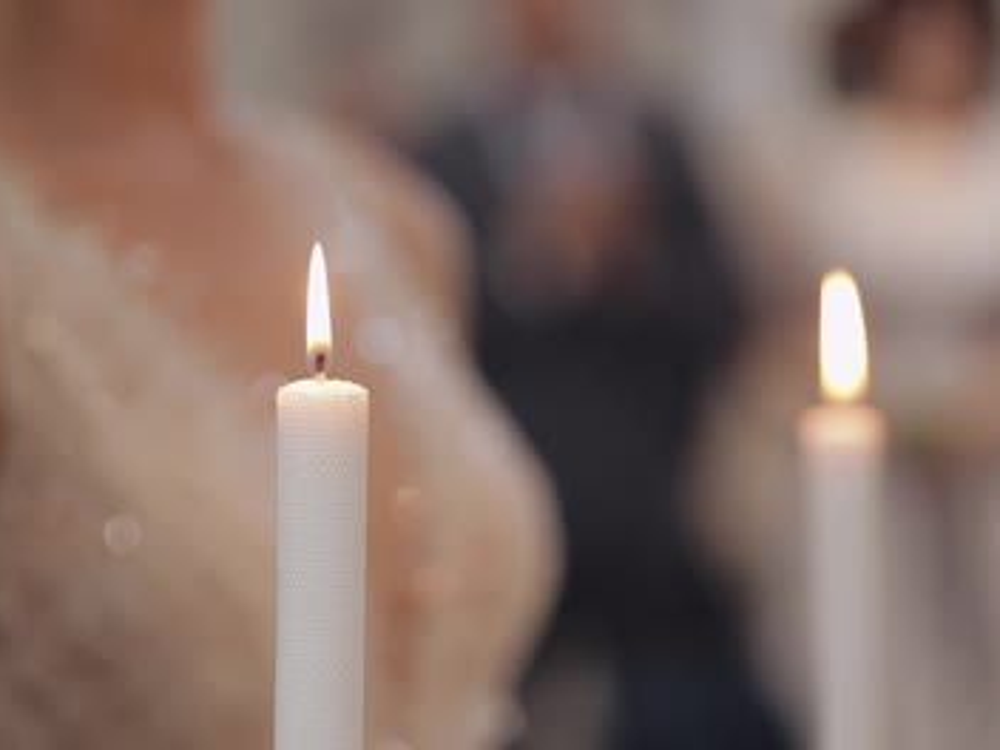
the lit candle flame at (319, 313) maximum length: 36 millimetres
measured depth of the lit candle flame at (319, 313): 1020 millimetres
